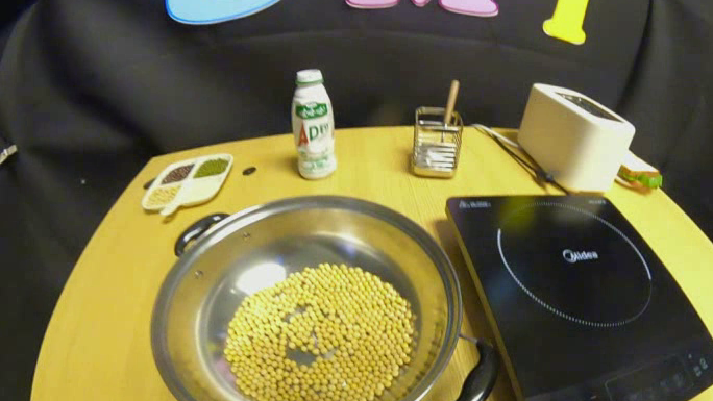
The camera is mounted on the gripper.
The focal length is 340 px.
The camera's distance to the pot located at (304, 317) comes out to 31.1 cm.
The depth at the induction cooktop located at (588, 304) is 25.0 cm.
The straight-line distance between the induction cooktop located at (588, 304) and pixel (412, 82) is 68.2 cm.
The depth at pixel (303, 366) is 26.3 cm.
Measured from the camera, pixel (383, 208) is 34.8 cm away.
